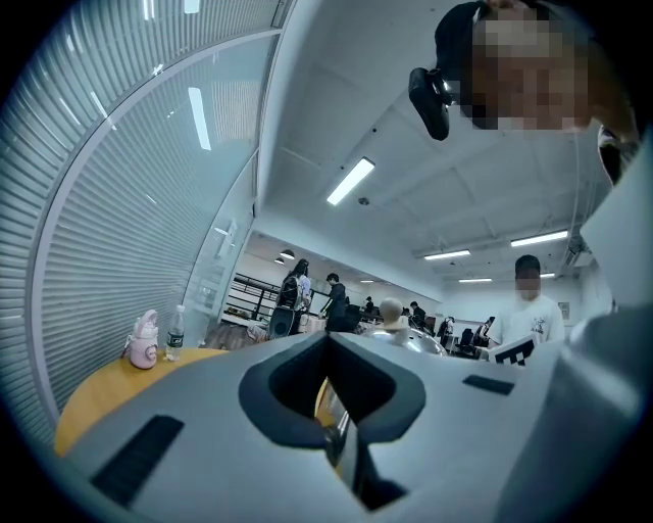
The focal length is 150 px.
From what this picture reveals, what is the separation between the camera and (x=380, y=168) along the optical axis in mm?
2708

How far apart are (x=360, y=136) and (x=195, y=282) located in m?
2.962

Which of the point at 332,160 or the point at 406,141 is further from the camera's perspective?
the point at 332,160

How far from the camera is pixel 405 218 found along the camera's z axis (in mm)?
3868

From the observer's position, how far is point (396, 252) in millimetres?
5088

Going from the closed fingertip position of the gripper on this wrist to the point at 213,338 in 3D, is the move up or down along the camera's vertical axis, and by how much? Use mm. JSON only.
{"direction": "down", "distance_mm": 1231}

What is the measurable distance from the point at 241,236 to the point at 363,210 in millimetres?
3166

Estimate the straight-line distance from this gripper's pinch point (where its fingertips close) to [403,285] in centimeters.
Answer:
573.0

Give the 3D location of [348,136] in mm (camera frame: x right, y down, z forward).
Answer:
(361, -2058, 2144)

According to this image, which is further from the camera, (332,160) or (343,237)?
(343,237)

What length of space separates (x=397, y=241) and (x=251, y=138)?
5158 millimetres

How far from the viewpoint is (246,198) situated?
1.855 meters

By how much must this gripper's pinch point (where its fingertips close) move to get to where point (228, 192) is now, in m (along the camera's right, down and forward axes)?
(-0.884, -0.654, 1.058)

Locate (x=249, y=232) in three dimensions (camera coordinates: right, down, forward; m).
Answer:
(-1.641, -0.588, 3.045)

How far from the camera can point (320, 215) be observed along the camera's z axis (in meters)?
4.054

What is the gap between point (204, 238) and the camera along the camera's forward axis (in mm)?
1061

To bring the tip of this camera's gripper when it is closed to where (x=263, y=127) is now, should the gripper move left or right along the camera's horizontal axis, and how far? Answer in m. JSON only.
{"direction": "left", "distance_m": 0.615}

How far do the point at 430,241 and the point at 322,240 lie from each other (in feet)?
11.357

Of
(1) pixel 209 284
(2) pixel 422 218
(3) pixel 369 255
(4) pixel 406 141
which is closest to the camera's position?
(1) pixel 209 284

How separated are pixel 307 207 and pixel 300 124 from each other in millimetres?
2055

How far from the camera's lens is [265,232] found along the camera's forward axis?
3398mm

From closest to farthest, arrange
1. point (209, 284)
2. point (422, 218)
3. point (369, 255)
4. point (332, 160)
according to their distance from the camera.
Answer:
point (209, 284) → point (332, 160) → point (422, 218) → point (369, 255)

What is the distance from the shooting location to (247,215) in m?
2.308

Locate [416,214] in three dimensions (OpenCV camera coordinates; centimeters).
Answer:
(232.9, -119.2, 356.6)

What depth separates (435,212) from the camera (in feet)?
10.790

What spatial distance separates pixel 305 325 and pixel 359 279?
3.523 metres

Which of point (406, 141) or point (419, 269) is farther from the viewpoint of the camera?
point (419, 269)
